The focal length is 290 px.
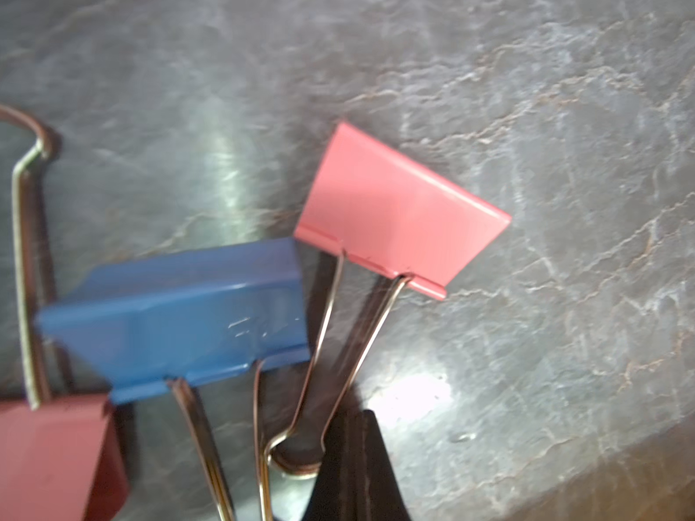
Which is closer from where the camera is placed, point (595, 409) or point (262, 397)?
point (262, 397)

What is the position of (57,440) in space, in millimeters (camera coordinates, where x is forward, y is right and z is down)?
(73, -69, 40)

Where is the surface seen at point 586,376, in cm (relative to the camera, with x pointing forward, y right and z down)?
(12.0, 9.9, 4.5)

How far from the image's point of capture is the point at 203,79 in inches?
3.17

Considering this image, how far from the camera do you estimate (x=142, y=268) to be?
0.08 m

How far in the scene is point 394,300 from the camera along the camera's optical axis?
0.315 feet

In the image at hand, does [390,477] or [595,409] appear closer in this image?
[390,477]

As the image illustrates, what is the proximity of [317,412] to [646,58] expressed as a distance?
17.5cm

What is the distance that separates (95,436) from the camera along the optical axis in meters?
0.07

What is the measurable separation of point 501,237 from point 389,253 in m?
0.05

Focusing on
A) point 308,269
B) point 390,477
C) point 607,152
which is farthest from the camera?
point 607,152

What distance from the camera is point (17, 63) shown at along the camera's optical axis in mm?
72

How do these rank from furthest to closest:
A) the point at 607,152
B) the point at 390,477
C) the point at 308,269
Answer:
the point at 607,152 → the point at 308,269 → the point at 390,477

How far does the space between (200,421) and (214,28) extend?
103 millimetres

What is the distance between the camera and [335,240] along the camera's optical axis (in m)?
0.09

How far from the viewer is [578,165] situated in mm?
109

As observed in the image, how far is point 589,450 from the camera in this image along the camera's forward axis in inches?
4.89

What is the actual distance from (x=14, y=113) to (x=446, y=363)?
13.8 cm

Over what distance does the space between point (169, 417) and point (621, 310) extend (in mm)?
171

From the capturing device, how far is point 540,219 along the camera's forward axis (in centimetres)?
10.8

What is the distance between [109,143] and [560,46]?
146 mm

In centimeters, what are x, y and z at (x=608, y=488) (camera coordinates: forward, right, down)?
(12.9, 11.6, 9.5)

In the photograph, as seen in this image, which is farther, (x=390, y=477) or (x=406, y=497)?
(x=406, y=497)
